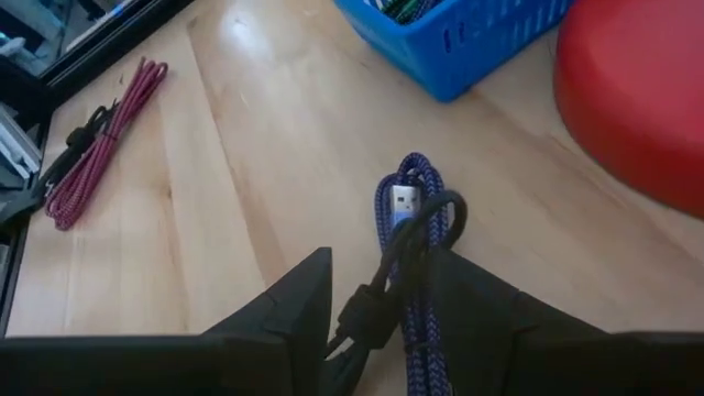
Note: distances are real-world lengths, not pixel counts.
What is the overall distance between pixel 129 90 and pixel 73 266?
0.166 meters

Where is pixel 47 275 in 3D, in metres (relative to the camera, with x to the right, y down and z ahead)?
(-0.223, 0.056, 0.263)

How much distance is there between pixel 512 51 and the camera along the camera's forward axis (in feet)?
0.572

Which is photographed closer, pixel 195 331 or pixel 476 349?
pixel 476 349

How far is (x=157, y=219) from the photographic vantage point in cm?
23.8

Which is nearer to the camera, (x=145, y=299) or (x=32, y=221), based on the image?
(x=145, y=299)

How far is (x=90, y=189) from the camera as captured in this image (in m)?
0.292

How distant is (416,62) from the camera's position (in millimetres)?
153

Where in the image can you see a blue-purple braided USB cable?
(436, 224)

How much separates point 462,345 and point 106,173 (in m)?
0.325

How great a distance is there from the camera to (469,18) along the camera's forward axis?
0.141 meters

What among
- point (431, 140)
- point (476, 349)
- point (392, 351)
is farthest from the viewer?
point (431, 140)

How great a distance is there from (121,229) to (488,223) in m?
0.242

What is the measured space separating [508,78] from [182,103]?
256 millimetres

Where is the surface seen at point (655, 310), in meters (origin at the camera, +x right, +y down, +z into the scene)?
(0.095, 0.034, 0.110)

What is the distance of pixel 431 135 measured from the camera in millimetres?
177

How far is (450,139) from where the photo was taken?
0.172 metres

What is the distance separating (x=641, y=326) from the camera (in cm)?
10.9

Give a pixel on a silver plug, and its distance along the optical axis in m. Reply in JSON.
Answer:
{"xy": [402, 204], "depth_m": 0.143}
